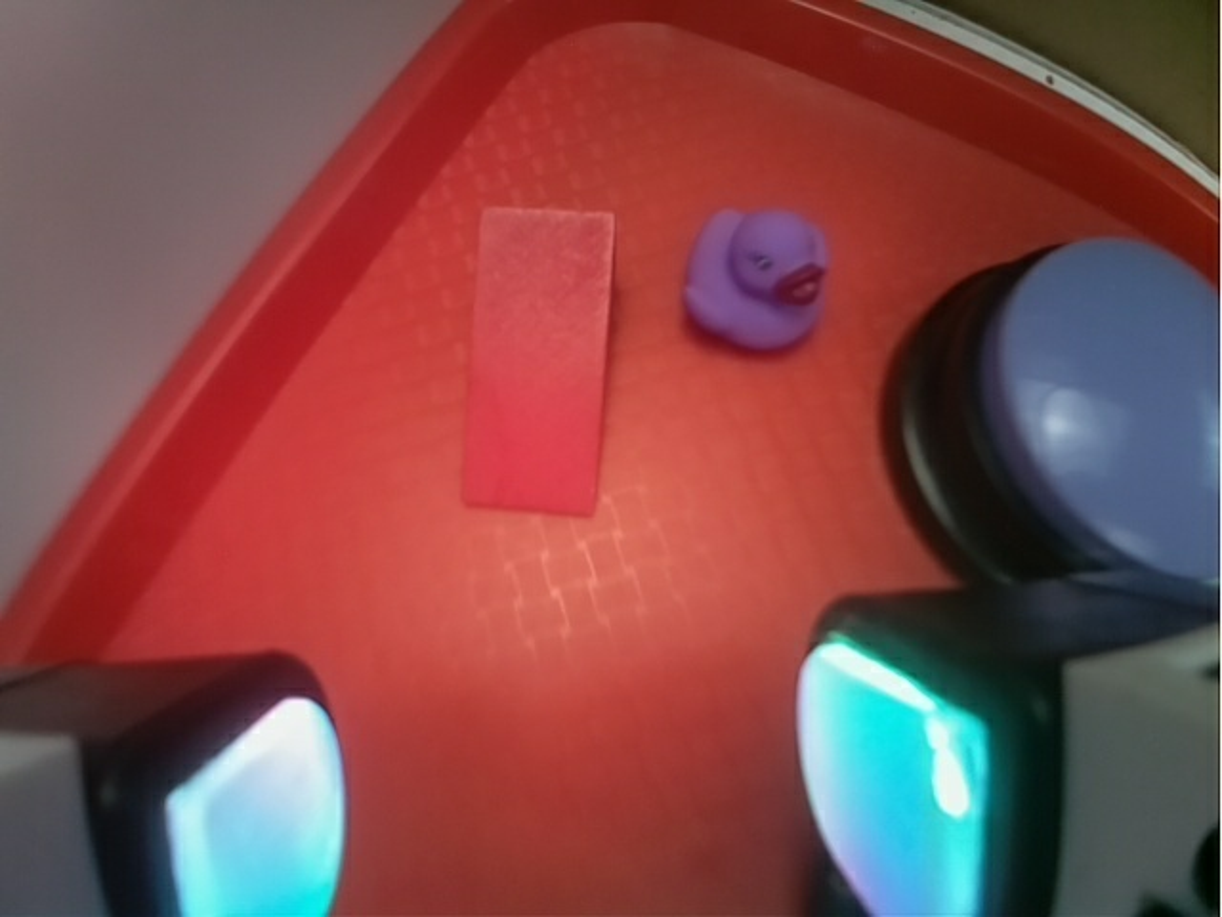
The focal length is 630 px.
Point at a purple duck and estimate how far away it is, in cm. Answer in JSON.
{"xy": [757, 266], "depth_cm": 13.6}
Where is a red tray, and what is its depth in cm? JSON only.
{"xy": [562, 692], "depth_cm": 13.4}
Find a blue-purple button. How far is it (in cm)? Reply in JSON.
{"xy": [1100, 342], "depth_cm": 11.7}
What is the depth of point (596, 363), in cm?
14.0
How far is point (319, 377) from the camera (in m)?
0.154
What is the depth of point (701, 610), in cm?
13.8
